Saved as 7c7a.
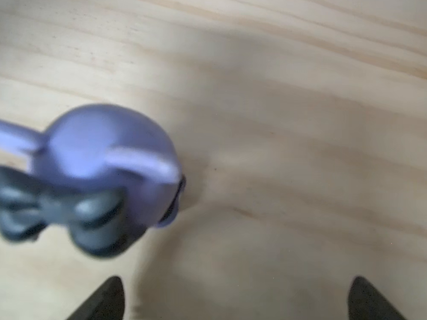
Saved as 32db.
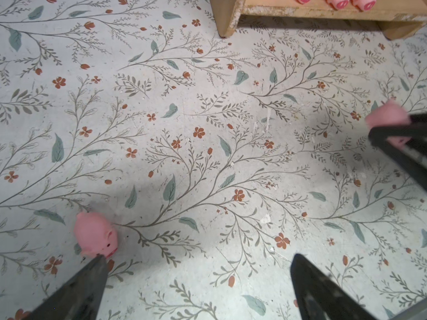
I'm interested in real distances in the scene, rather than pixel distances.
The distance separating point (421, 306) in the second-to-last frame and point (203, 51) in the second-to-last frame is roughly 13cm.
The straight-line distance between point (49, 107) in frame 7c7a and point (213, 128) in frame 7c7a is 7cm.
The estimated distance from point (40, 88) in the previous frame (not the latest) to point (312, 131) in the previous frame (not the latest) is 12cm.
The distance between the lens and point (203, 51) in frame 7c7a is 13cm.
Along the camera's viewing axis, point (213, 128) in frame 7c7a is 12cm out.
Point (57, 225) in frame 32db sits 19cm from the camera.
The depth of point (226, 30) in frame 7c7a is 13cm.
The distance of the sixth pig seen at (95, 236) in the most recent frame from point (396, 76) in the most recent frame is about 58cm.
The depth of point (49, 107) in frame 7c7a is 13cm.
